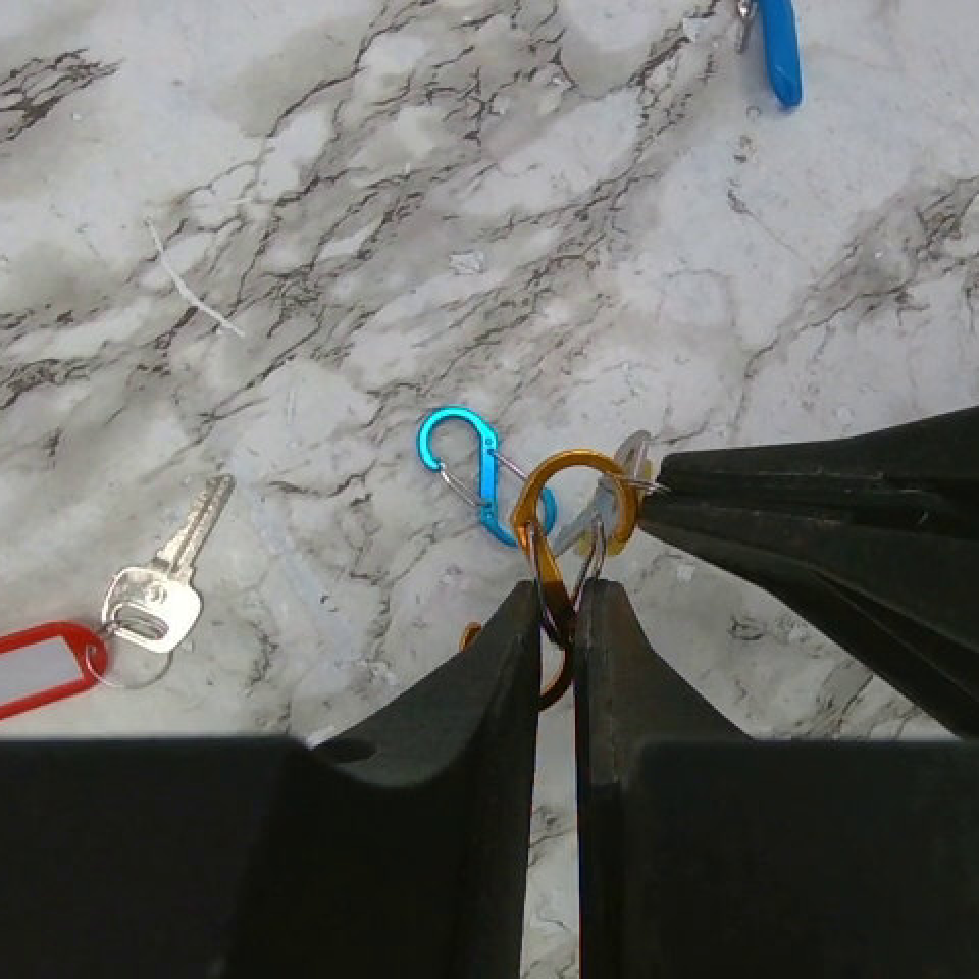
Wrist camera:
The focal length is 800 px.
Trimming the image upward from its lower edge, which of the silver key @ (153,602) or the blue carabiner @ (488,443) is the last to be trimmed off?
the blue carabiner

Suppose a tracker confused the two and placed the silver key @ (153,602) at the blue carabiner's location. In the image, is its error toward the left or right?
right

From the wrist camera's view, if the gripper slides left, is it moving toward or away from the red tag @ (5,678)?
toward

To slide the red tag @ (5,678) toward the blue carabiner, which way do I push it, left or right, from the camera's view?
right

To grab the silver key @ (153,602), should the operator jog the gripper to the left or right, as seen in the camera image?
left

